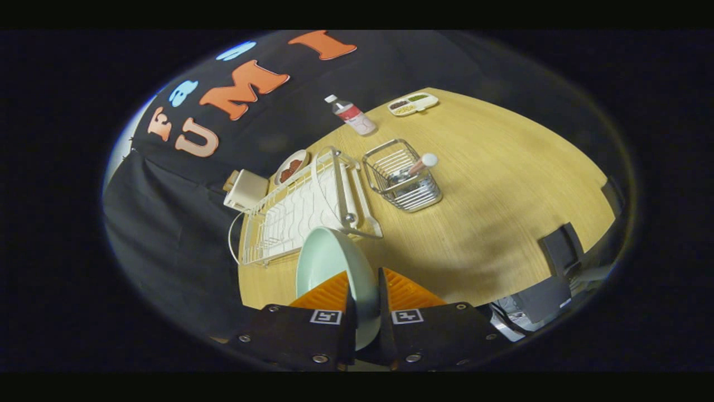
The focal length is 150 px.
Inventory entry: cotton dish towels, aisle 7, quantity in stock 436 pieces
Give me the depth of the basket near (401, 176). Give it in m. Answer in a sentence.
Answer:
The depth is 0.287 m.
How many cotton dish towels does the inventory entry list as in stock?
Answer:
436 pieces
Which ancient city was buried by the eruption of Mount Vesuvius in AD 79 and is now a famous archaeological site near Naples?
Answer:
The city was Pompeii.
Say how far the basket near (401, 176) is from the dish rack near (301, 209). Give it in m. Tell me briefly.
Answer:
Around 0.299 m, point to point.
Tell me the depth offset from the spot at (376, 212) to the dish rack near (301, 209). Give it in m. Tell me briefly.
Answer:
Roughly 0.130 m farther from the camera.
In one word, what kind of task seems to be going on here?
Answer:
Tidying
What does this picture show, in one sentence?
Answer:
A fisheye view from a gripper shows a light wooden table with a white wire rack, a small metal basket, a bottle and some plates, in front of a dark cloth with colorful letters.
What is the gripper holding or touching?
Answer:
A pale green dish
